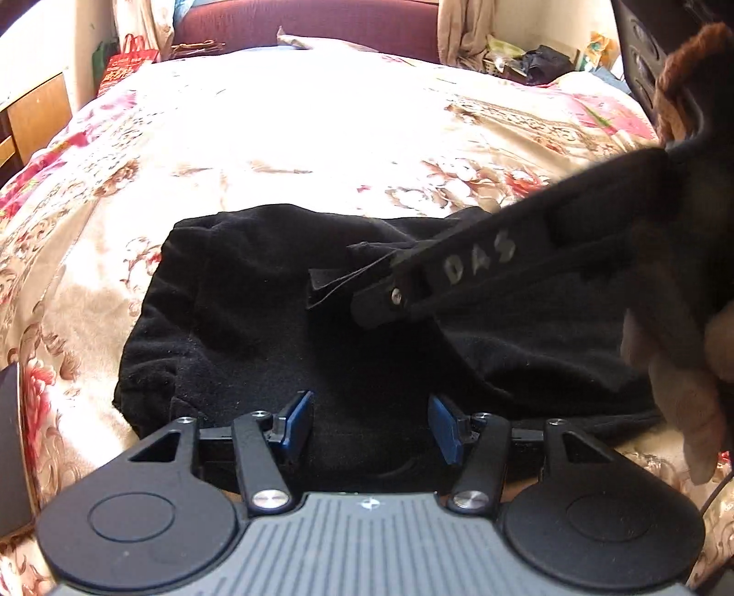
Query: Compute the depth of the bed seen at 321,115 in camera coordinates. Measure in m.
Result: About 0.469 metres
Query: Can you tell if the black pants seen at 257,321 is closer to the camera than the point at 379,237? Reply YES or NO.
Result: YES
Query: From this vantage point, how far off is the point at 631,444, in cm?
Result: About 17.9 centimetres
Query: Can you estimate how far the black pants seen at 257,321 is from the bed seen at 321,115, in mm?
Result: About 412 millimetres
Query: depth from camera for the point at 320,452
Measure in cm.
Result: About 15.9 centimetres
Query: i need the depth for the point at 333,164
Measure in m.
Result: About 0.364 metres
